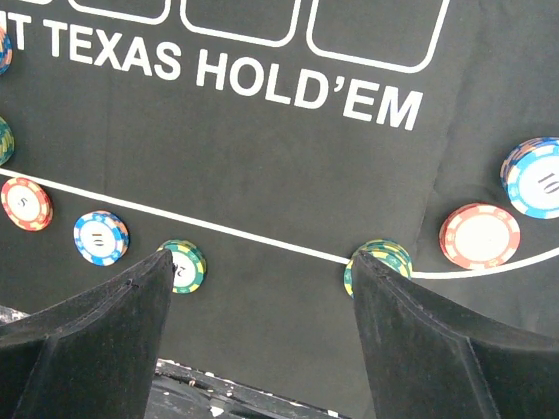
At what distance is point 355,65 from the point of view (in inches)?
9.00

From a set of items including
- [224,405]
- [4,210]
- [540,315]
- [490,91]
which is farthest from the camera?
[224,405]

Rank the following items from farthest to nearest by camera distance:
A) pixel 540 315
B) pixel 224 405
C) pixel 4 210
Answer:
pixel 224 405
pixel 4 210
pixel 540 315

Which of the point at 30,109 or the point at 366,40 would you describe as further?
the point at 30,109

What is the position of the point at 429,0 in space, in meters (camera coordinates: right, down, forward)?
(0.081, -0.112, 0.212)

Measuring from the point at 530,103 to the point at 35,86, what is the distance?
316 millimetres

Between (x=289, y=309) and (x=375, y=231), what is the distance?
0.285 feet

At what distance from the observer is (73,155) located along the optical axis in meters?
0.280

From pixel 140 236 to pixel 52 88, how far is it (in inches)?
4.76

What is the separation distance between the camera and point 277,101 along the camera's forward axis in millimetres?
243

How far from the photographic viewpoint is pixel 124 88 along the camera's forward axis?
0.843ft

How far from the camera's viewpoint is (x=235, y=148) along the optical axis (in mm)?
257

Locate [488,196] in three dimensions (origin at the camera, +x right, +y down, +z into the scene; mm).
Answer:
(126, -8, 240)

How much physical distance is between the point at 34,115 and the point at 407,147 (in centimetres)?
25.9

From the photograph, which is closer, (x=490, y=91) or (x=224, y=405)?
(x=490, y=91)

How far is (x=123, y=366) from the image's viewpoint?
97 mm

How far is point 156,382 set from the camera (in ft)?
1.136

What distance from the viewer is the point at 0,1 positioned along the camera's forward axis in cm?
25.2

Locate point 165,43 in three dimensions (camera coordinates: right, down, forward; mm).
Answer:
(-72, -105, 243)

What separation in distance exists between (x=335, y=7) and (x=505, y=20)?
9.0 centimetres

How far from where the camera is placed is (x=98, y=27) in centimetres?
24.7

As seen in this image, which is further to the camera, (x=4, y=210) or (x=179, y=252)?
(x=4, y=210)

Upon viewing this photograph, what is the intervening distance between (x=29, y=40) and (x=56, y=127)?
5.9 centimetres
